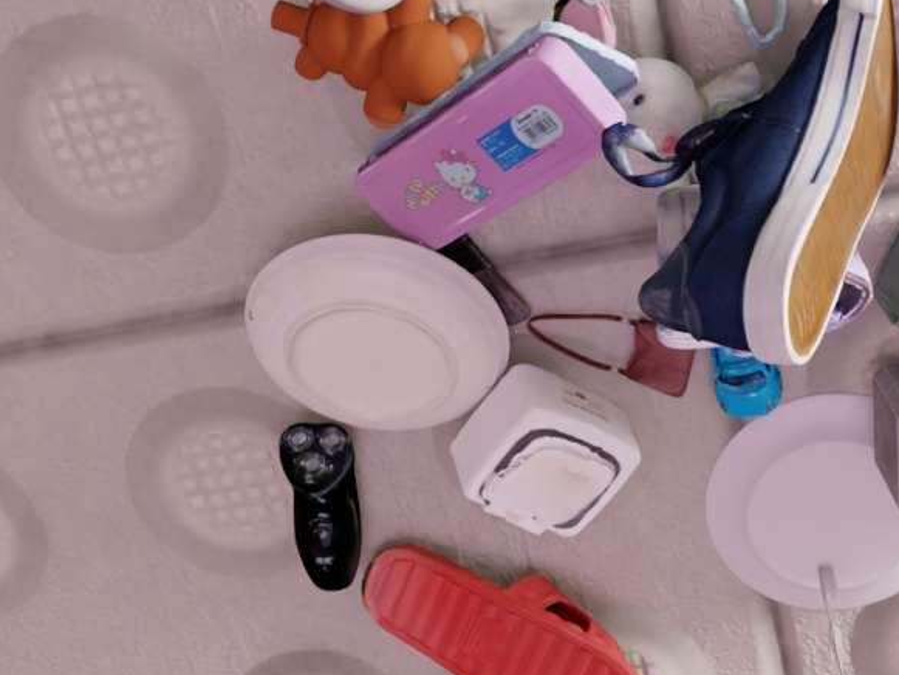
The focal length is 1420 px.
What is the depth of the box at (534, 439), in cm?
99.0
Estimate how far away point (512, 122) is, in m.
0.83
